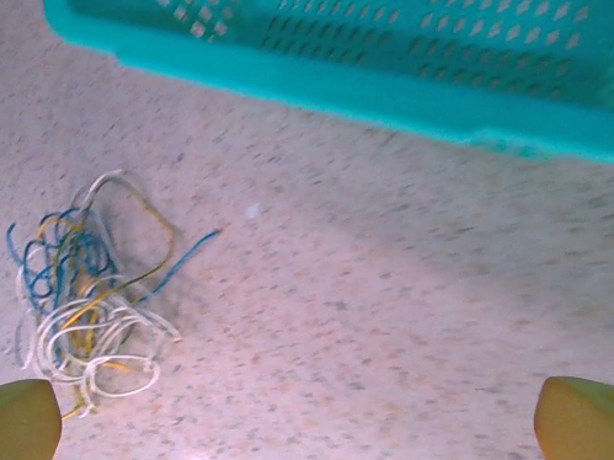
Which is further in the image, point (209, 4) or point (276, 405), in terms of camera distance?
point (209, 4)

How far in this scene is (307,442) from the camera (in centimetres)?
22.7

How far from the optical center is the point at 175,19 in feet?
0.826

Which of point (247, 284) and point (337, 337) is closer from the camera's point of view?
point (337, 337)

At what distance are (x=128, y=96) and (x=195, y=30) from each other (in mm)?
83

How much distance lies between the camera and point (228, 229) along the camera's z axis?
0.885 ft

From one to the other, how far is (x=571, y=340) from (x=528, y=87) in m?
0.117

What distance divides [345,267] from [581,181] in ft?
0.373

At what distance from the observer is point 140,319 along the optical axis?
25.1 centimetres

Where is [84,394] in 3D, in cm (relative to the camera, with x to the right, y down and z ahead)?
(-11.7, 8.6, 24.7)

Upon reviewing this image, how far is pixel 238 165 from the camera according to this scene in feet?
0.911

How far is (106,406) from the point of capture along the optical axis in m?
0.267

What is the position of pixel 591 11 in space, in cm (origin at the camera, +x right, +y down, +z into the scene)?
(13.4, -10.3, 22.9)

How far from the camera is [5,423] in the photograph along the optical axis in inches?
3.06

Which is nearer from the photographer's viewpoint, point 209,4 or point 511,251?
point 511,251

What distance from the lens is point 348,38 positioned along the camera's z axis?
10.61 inches

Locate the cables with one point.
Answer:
(78,294)

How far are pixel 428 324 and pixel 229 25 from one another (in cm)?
20.4
